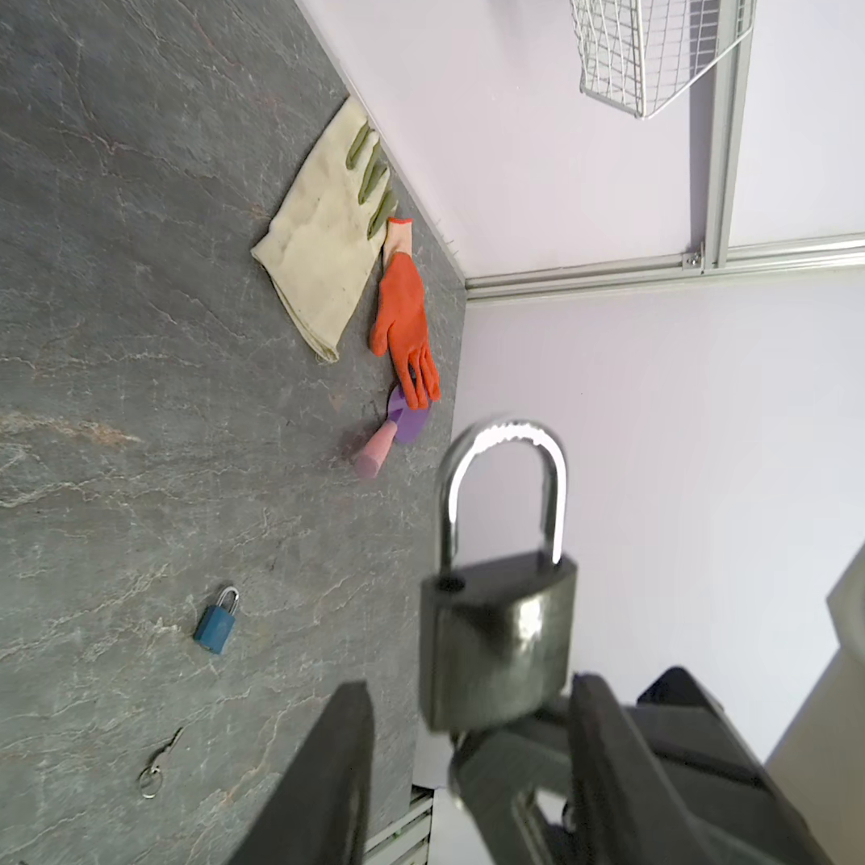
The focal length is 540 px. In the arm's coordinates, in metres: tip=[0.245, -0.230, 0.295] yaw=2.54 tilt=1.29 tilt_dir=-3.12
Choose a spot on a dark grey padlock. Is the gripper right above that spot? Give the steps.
Dark grey padlock: at (497, 609)
Spot straight below the gripper: left of the picture
Offset right in the picture: about 0.004 m
Offset up in the picture: about 0.016 m
Picture right, in the arm's axes = (cos(yaw), sin(yaw)) = (cos(2.54), sin(2.54)) = (-0.824, 0.566)
Picture up, in the arm's axes = (-sin(yaw), cos(yaw)) = (-0.566, -0.824)
Move = offset right * picture right + offset up * picture up = 0.004 * (-0.824, 0.566) + 0.016 * (-0.566, -0.824) = (-0.012, -0.011) m
Goal = tip + move = (0.245, -0.230) + (-0.012, -0.011) = (0.233, -0.241) m
Distance to move = sqrt((-0.012)^2 + (-0.011)^2) = 0.016 m
Lined up (within 0.02 m)? 0.016 < 0.02, so yes
